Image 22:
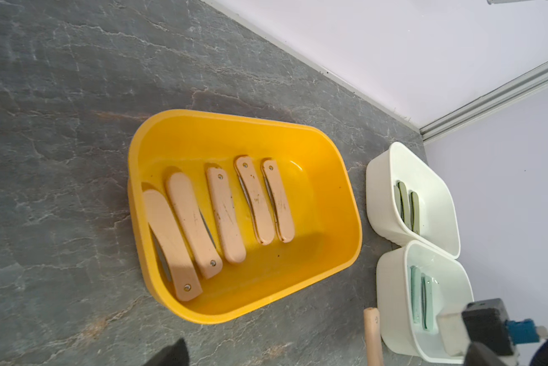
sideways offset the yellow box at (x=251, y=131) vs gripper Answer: 2.7 in to the left.
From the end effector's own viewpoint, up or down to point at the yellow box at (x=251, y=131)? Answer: Up.
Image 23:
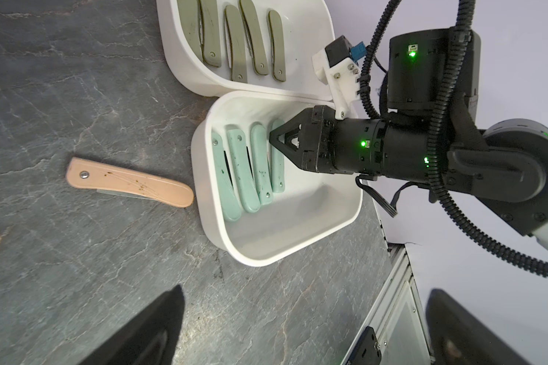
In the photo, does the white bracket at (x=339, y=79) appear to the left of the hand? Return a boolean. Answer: False
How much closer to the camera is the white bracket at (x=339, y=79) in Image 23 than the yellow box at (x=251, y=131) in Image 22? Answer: 2.4 in.
